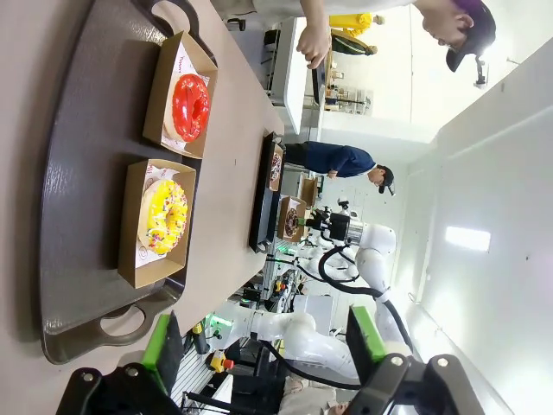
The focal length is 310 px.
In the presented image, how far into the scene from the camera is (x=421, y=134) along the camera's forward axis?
14.513 feet

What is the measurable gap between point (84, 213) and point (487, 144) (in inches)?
141.50

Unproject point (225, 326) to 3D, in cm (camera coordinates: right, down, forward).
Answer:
(-17.0, 41.7, 110.4)

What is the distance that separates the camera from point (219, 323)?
1.105 meters

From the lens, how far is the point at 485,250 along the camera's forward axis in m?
2.577

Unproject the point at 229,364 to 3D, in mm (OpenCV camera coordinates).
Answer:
(-176, 639, 1220)

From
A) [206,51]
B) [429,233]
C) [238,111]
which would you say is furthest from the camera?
[429,233]

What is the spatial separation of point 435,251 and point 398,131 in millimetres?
1926

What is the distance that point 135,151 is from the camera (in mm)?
340

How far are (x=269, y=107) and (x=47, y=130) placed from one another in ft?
2.892

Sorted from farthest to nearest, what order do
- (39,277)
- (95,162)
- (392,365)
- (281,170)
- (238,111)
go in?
1. (281,170)
2. (238,111)
3. (95,162)
4. (39,277)
5. (392,365)

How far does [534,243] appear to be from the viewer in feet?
5.900

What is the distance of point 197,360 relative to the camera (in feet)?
3.393

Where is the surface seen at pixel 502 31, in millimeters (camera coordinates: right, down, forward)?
(2397, -1886, 2191)

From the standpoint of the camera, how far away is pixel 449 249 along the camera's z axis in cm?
340.4

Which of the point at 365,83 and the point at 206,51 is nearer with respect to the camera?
the point at 206,51

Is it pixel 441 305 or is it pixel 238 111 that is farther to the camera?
pixel 441 305

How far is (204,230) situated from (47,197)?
399 millimetres

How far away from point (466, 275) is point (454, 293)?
0.307 m

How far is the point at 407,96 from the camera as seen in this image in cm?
452.3

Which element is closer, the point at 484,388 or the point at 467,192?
the point at 484,388

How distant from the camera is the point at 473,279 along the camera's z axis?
271.9cm

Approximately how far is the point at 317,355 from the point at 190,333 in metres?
0.449
